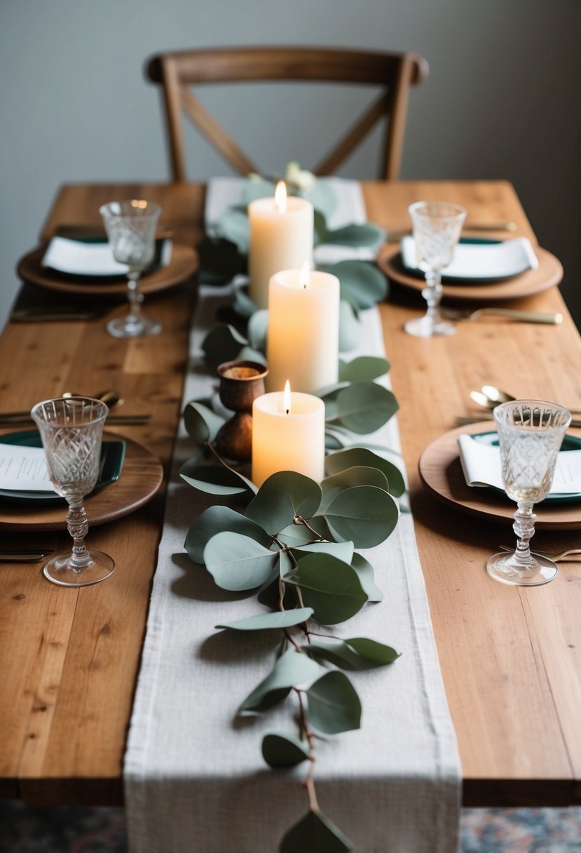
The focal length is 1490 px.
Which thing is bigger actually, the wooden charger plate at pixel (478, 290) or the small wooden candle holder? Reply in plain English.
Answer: When the wooden charger plate at pixel (478, 290) is compared to the small wooden candle holder, the one with the greater longest dimension is the wooden charger plate.
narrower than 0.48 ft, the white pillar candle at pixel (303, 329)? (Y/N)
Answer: Y
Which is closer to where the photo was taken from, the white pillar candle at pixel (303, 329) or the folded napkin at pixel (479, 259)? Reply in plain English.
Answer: Weighing the white pillar candle at pixel (303, 329) against the folded napkin at pixel (479, 259) for camera distance, the nearer is the white pillar candle.
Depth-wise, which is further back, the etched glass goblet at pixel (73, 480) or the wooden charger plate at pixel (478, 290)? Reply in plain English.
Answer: As for the etched glass goblet at pixel (73, 480) and the wooden charger plate at pixel (478, 290), the farther away is the wooden charger plate.
